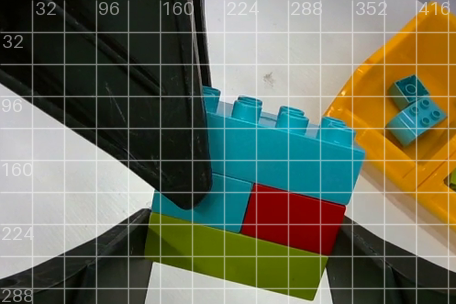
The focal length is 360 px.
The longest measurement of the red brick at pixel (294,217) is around 3.2 cm.
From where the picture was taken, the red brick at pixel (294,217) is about 12.1 cm away.
